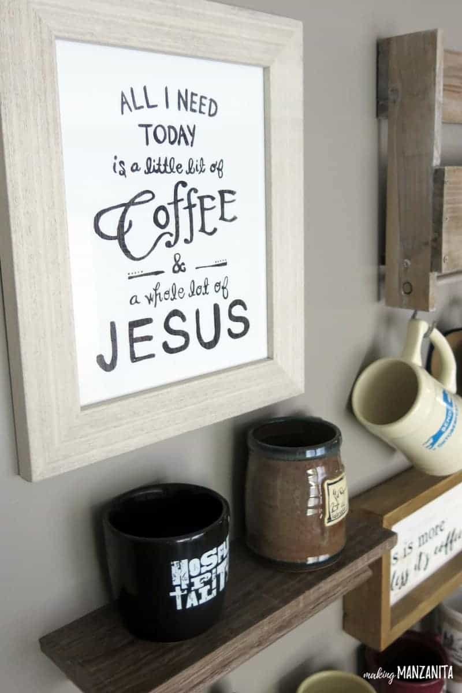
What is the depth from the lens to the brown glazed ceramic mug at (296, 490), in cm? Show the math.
Edges: (295, 415), (295, 565)
Actual size across the view ≈ 13.7 cm
Size in the image = 565 - 415 = 150 px
Focal length ≈ 690 px
Distance = focal length × actual size / size in the image = 690 × 13.7 / 150 = 63.0 cm
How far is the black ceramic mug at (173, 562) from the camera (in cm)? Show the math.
Edges: (165, 482), (165, 642)
Actual size across the view ≈ 12.2 cm
Size in the image = 642 - 482 = 160 px
Distance = focal length × actual size / size in the image = 690 × 12.2 / 160 = 52.6 cm
